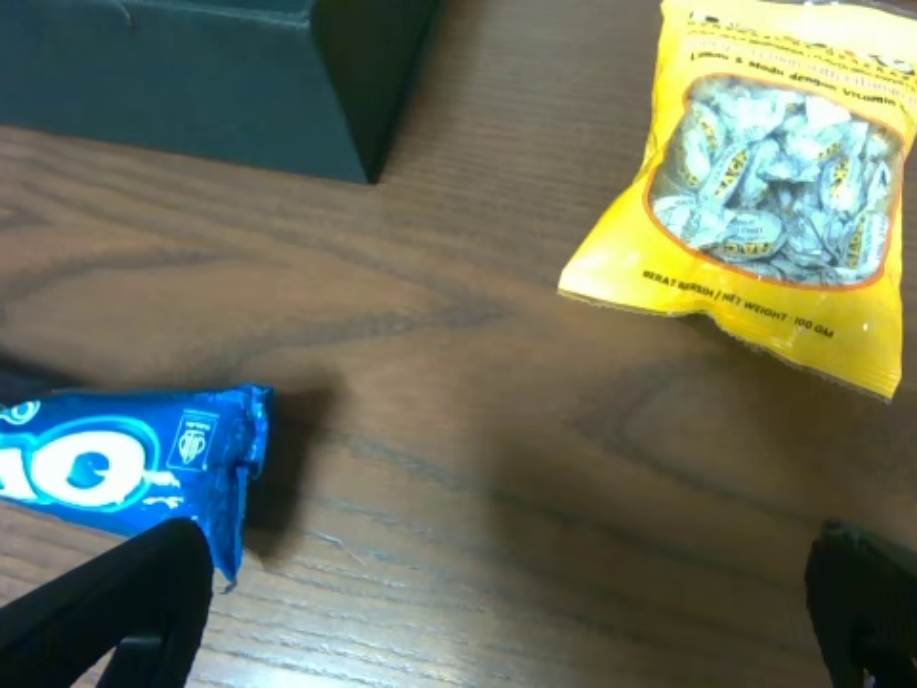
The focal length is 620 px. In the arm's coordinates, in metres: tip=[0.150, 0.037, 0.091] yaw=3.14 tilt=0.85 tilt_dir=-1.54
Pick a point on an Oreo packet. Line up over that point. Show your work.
Oreo packet: at (121, 461)
Going straight down, the gripper lands at: (517, 592)
Offset right in the image ≈ -0.108 m
Offset up in the image ≈ 0.031 m
Image right, in the arm's axes = (cos(yaw), sin(yaw)) = (cos(3.14), sin(3.14)) = (-1.000, 0.002)
Image up, in the arm's axes = (-sin(yaw), cos(yaw)) = (-0.002, -1.000)
Move = offset right × image right + offset up × image up = -0.108 × (-1.000, 0.002) + 0.031 × (-0.002, -1.000) = (0.108, -0.031) m
New position = tip + move = (0.150, 0.037) + (0.108, -0.031) = (0.258, 0.006) m
Distance to move = √(0.108² + (-0.031)²) = 0.112 m
Lined up before moving (within 0.02 m)? 0.112 ≥ 0.02, so no
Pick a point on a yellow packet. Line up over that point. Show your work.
Yellow packet: at (746, 236)
Going straight down, the gripper lands at: (517, 592)
Offset right in the image ≈ 0.075 m
Offset up in the image ≈ 0.106 m
Image right, in the arm's axes = (cos(yaw), sin(yaw)) = (cos(3.14), sin(3.14)) = (-1.000, 0.002)
Image up, in the arm's axes = (-sin(yaw), cos(yaw)) = (-0.002, -1.000)
Move = offset right × image right + offset up × image up = 0.075 × (-1.000, 0.002) + 0.106 × (-0.002, -1.000) = (-0.075, -0.106) m
New position = tip + move = (0.150, 0.037) + (-0.075, -0.106) = (0.075, -0.069) m
Distance to move = √((-0.075)² + (-0.106)²) = 0.130 m
Lined up before moving (within 0.02 m)? 0.130 ≥ 0.02, so no
